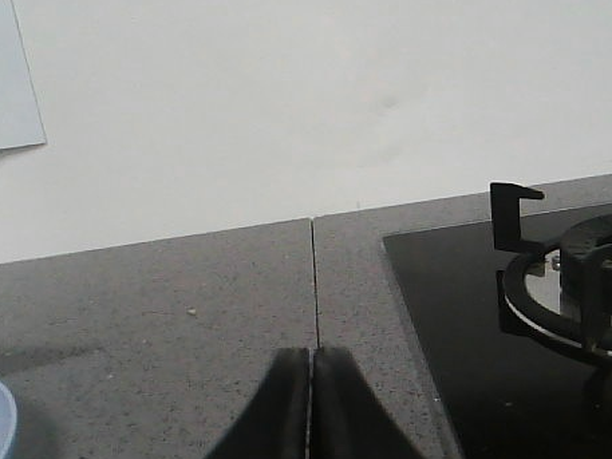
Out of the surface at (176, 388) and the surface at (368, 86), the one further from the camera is the surface at (368, 86).
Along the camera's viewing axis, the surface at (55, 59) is 59.0 centimetres out.
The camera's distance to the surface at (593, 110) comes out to 59.7 centimetres.
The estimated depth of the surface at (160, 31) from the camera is 58.1 centimetres.
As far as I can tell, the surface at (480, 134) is 60.4 centimetres from the camera.
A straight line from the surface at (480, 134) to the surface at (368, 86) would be 11.1 centimetres long.
